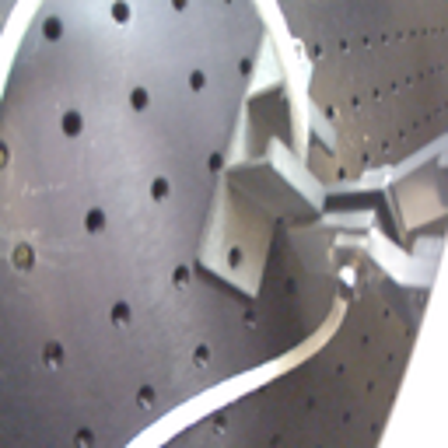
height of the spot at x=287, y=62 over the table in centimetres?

About 3.2cm

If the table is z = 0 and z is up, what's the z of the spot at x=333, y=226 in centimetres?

About 3.8cm

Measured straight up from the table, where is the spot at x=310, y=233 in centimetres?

About 2.7cm

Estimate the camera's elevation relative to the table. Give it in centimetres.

About 11.1cm

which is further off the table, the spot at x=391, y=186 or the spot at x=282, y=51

The spot at x=391, y=186

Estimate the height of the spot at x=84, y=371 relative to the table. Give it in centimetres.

About 0.0cm

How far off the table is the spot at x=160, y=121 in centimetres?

About 0.0cm

